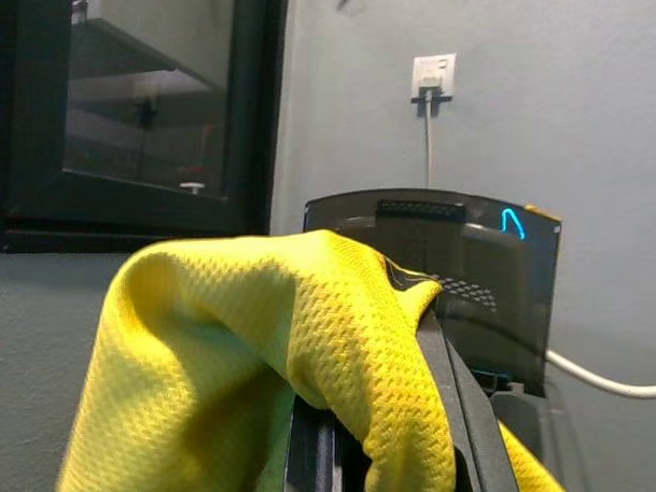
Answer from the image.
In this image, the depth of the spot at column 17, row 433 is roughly 49.4 cm.
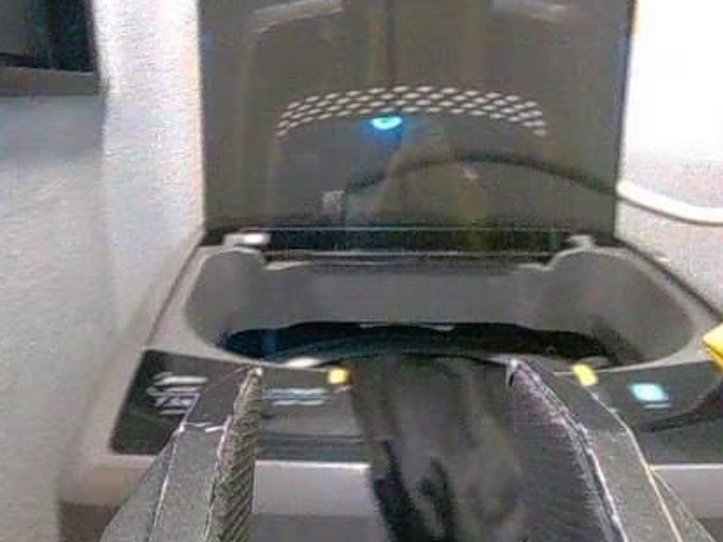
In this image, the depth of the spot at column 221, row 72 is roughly 72.0 cm.
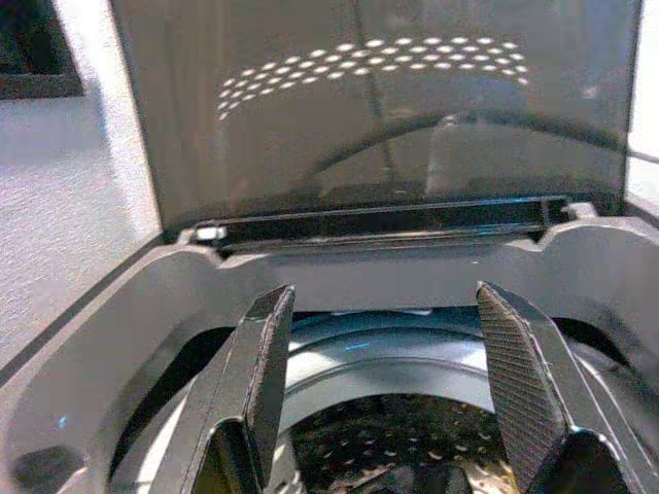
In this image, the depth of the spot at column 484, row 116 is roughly 35.7 cm.
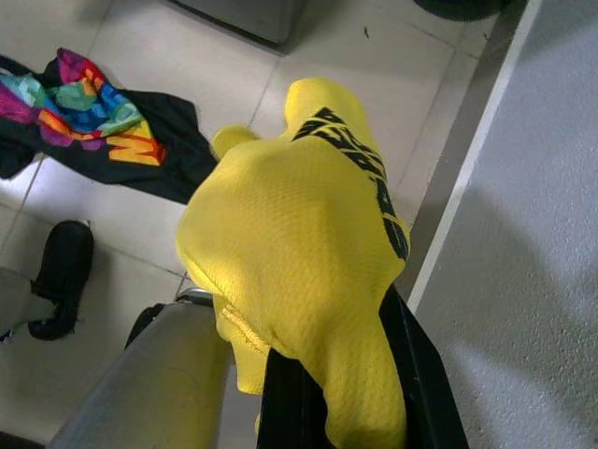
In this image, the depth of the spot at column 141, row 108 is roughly 61.1 cm.
